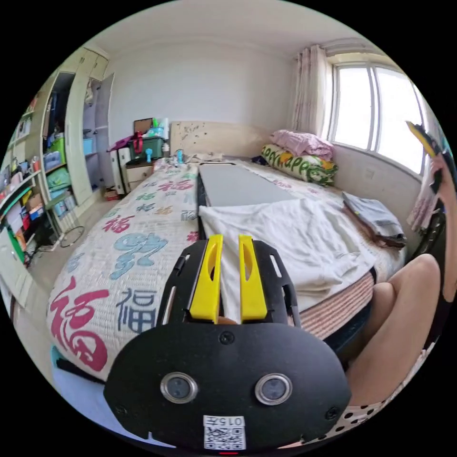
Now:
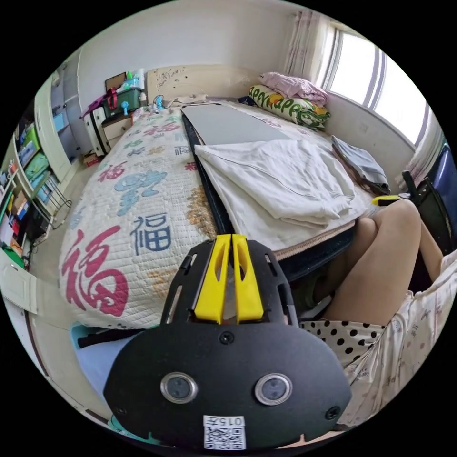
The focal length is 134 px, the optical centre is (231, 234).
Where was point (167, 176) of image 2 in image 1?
[167, 245]
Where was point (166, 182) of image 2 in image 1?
[165, 253]
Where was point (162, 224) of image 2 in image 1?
[148, 305]
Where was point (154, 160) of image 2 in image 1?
[160, 222]
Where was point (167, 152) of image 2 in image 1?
[173, 215]
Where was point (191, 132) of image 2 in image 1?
[201, 193]
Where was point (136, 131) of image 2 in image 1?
[153, 183]
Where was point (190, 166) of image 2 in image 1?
[193, 236]
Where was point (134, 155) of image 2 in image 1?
[142, 211]
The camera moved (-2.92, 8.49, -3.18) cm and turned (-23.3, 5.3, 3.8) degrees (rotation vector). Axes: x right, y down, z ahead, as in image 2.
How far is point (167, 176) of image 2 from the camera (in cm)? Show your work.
Same point in image 1: (167, 245)
Lens distortion: too large to triangulate
Estimated depth ≈ 38.7 cm
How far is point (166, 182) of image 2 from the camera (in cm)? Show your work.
Same point in image 1: (165, 253)
Lens distortion: too large to triangulate
Estimated depth ≈ 37.2 cm
